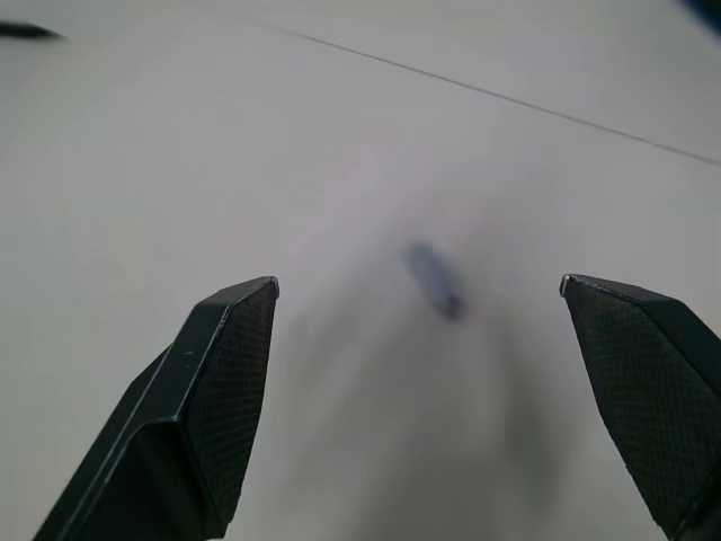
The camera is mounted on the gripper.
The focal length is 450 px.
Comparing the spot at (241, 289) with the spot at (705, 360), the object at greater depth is the spot at (241, 289).
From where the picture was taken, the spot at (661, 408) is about 7 centimeters away.
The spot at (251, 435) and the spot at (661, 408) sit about 7 centimeters from each other.
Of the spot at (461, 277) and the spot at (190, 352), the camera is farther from the spot at (461, 277).
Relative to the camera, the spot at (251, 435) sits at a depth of 8 centimeters.
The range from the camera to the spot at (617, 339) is 8 centimeters.
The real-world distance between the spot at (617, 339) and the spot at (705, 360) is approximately 2 centimeters.
